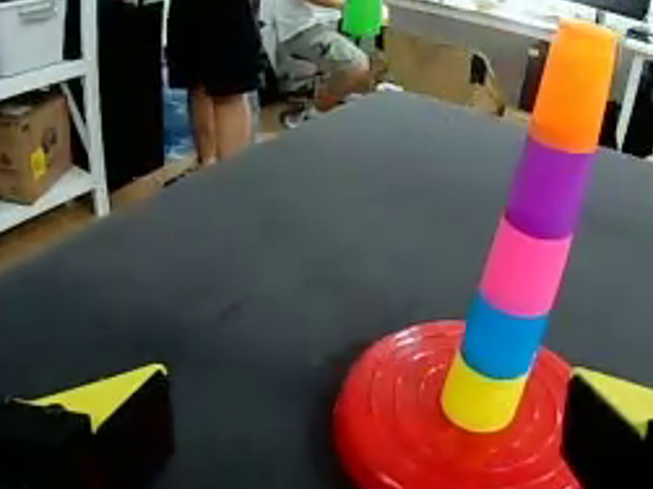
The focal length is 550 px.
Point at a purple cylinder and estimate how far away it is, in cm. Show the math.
Position in the image: (545, 196)
Opposite edges: (513, 180), (581, 199)
Apparent size = √((581 − 513)² + (199 − 180)²) = 71 px
True size ≈ 3.2 cm
Depth = focal length × true size ÷ apparent size = 550 × 3.2 ÷ 71 = 24.8 cm
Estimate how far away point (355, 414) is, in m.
0.301
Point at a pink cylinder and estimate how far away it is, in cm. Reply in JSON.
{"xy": [524, 266], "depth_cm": 24.9}
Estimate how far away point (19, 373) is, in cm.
30.1
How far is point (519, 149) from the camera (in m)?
0.802
